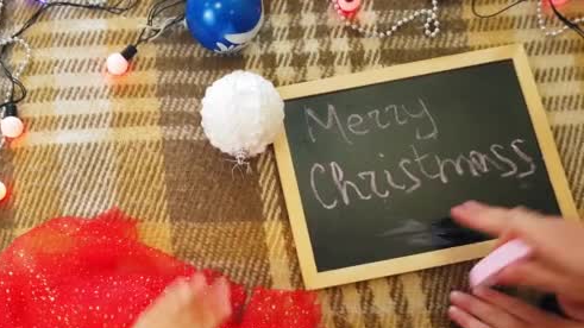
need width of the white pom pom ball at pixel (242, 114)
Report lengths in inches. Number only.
3.2
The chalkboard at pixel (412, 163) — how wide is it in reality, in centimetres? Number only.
27.5
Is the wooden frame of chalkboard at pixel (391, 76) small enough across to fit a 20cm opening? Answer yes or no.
no
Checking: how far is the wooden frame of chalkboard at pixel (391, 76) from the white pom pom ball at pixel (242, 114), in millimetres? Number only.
180
